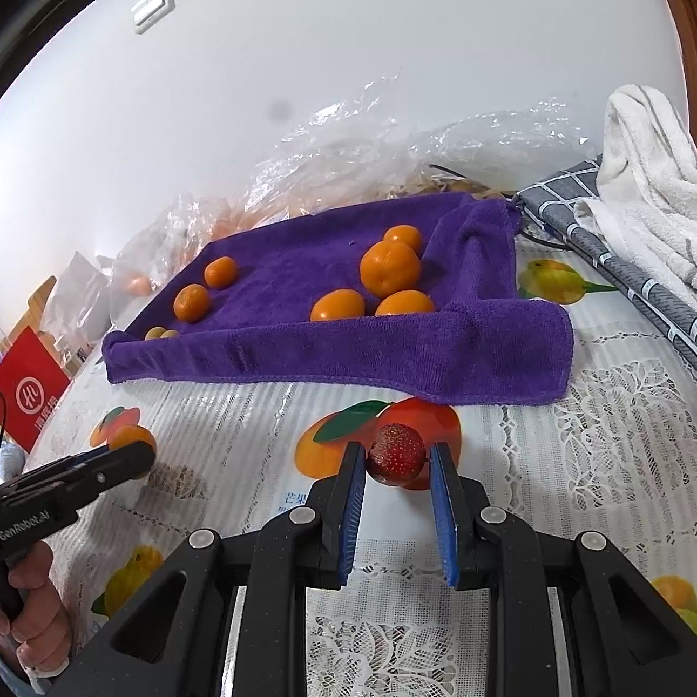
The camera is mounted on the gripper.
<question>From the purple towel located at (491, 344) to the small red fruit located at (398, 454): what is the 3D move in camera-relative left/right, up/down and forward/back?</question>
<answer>left: 1.7 inches, down: 1.6 inches, back: 1.4 inches</answer>
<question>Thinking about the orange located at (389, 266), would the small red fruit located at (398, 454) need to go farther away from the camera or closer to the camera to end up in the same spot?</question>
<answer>farther</answer>
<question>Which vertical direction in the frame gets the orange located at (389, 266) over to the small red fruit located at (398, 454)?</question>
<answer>down</answer>
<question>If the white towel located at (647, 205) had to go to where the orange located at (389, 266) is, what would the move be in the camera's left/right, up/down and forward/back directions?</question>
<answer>left: 7.2 inches, down: 1.9 inches, forward: 1.8 inches</answer>
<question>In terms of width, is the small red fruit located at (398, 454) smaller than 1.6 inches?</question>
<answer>yes</answer>
